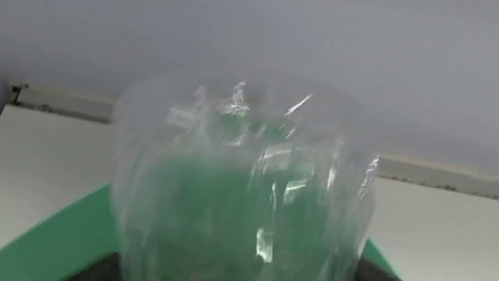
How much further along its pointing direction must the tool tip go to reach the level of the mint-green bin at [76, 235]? The mint-green bin at [76, 235] is 0.075 meters ahead.
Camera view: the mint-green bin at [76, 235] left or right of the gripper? Easy: left.
